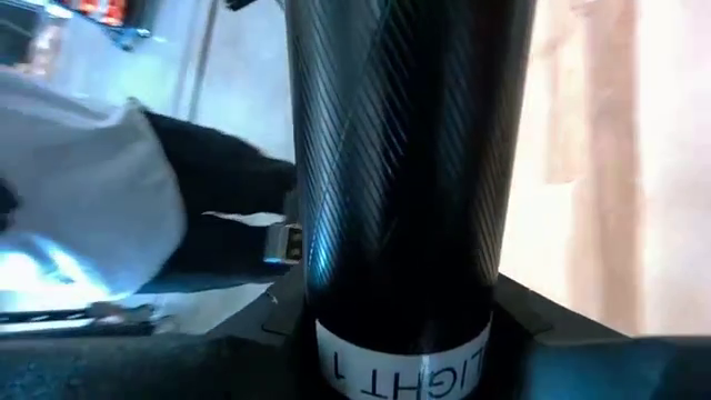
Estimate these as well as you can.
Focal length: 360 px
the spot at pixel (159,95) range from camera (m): 2.71
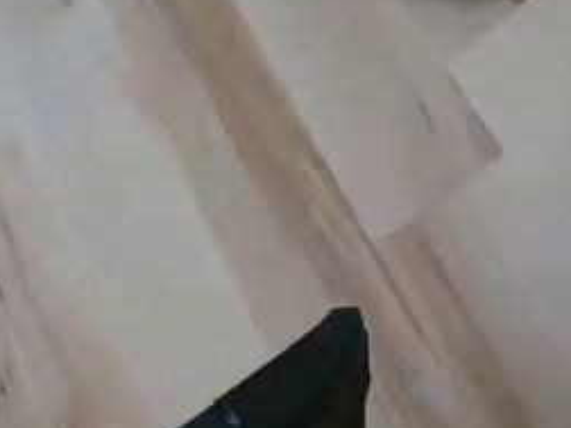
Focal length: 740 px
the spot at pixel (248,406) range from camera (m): 0.07
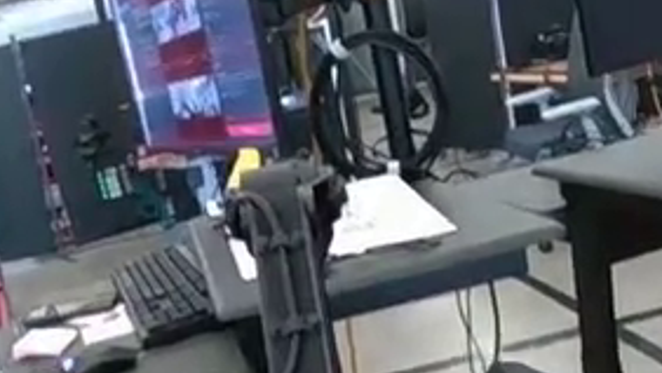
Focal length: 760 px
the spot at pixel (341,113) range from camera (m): 1.43
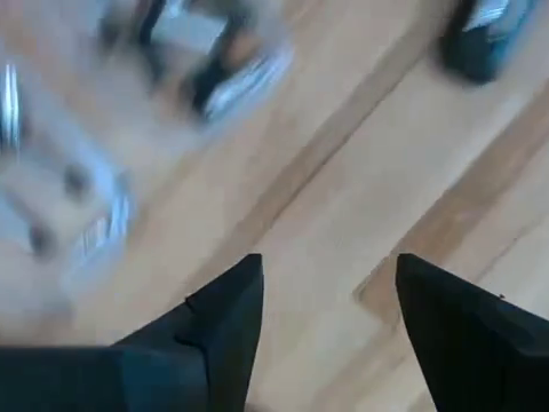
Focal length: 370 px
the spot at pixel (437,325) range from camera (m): 0.08
